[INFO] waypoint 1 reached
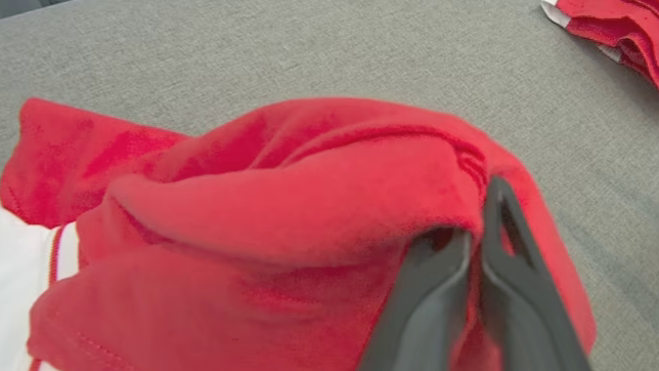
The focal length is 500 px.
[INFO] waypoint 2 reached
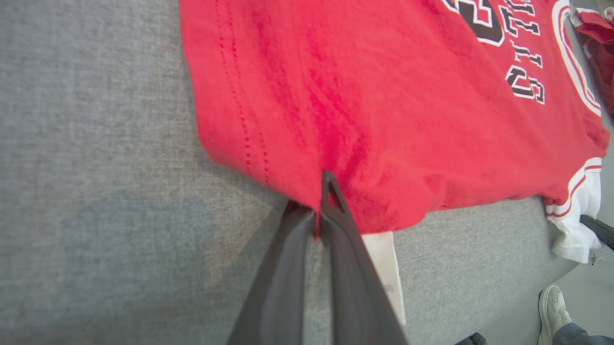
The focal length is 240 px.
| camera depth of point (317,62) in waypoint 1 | 303 mm |
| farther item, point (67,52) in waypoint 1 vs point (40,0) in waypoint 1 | point (40,0) in waypoint 1 |
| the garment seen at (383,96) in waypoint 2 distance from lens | 115 mm |
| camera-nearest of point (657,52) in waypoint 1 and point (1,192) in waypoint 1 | point (1,192) in waypoint 1 |
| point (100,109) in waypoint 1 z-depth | 272 mm |
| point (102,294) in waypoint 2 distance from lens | 67 mm |
